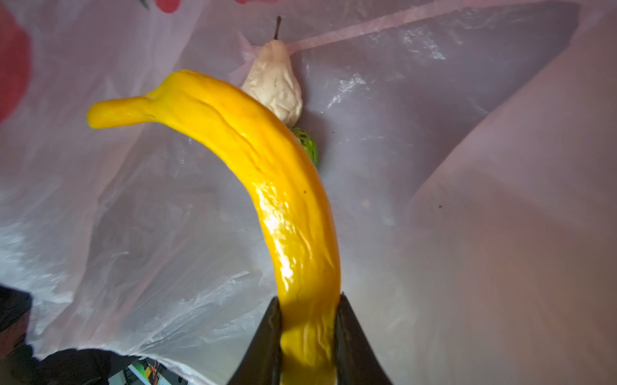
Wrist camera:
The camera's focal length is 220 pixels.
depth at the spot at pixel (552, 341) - 0.180 meters
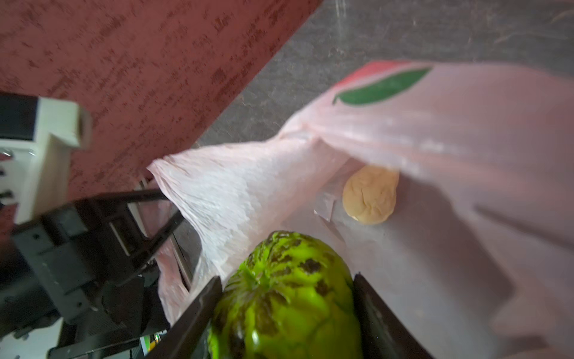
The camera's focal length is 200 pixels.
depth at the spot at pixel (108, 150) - 0.441 meters
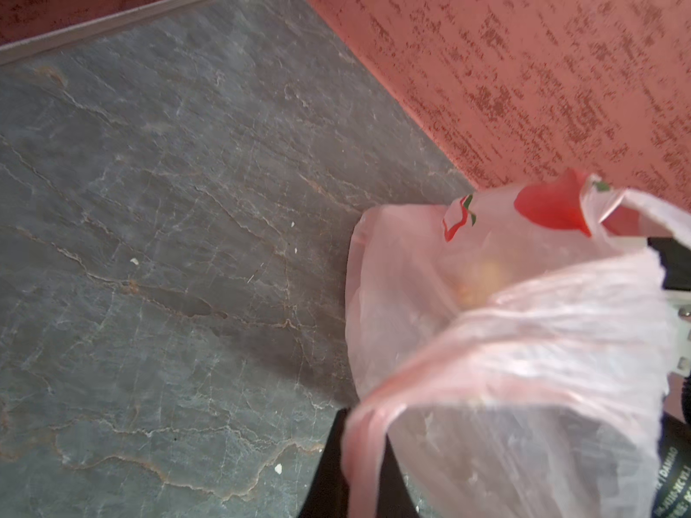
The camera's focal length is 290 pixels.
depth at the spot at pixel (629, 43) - 0.394 meters
